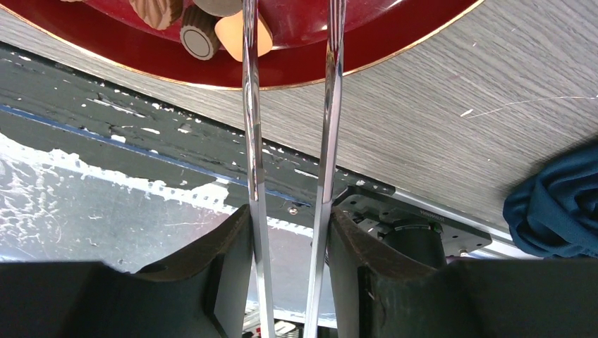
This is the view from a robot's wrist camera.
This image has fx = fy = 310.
(1) Which is closest to the pincers, the red plate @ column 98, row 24 or the metal tweezers? Answer in a sentence.
Solution: The jaws are nearer to one of the red plate and the metal tweezers, namely the metal tweezers.
